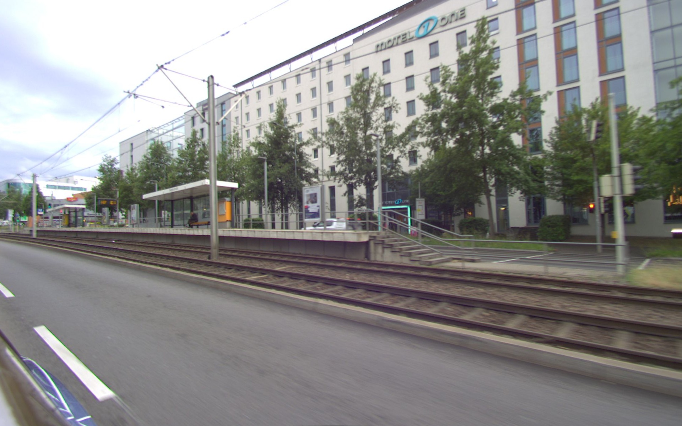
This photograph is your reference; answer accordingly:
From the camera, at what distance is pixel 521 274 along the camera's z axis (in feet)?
33.4

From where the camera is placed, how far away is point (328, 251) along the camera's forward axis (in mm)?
15434

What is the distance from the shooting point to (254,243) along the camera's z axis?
62.7ft

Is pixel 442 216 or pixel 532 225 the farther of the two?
pixel 442 216

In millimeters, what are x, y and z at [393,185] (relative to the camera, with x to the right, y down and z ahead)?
(5360, -2394, 32666)

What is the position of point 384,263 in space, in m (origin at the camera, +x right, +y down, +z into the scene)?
(1.81, 1.87, 13.06)

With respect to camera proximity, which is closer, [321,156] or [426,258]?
[426,258]

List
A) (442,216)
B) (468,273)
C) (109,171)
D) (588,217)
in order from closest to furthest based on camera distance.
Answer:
(468,273) → (588,217) → (442,216) → (109,171)

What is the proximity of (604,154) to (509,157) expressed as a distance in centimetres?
715

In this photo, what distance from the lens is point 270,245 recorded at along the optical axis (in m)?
18.2

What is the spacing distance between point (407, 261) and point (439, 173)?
43.9 feet

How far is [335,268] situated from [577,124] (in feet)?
78.7

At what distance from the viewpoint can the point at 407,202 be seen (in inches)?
1453

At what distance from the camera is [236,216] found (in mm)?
23775

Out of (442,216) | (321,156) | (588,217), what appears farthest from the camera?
(321,156)

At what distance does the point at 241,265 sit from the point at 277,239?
163 inches

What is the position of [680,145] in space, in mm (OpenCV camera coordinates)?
(15727, -2937, 16169)

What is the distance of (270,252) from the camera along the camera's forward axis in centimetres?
1821

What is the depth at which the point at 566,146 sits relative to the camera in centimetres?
2470

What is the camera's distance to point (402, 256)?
1295 centimetres

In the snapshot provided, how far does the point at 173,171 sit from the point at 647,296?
54.4 m

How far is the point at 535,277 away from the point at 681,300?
10.4 feet

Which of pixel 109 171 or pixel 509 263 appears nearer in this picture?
pixel 509 263
